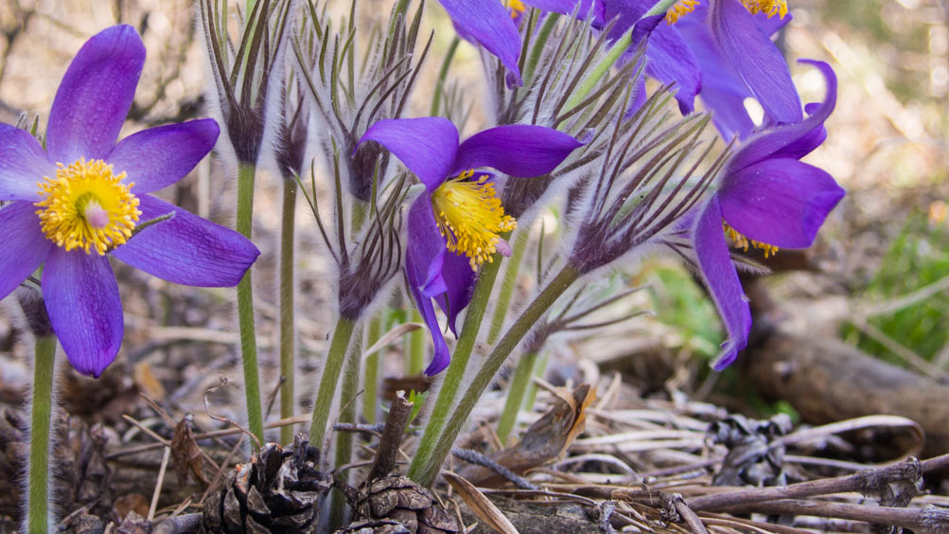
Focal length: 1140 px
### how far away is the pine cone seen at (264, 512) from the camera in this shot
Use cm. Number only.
21.2

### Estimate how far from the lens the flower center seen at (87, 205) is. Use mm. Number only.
204

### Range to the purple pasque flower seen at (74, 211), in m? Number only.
0.204

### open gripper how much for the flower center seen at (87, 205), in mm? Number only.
18

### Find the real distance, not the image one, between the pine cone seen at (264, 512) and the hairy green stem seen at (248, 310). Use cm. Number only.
4.0

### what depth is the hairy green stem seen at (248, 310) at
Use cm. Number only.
22.8

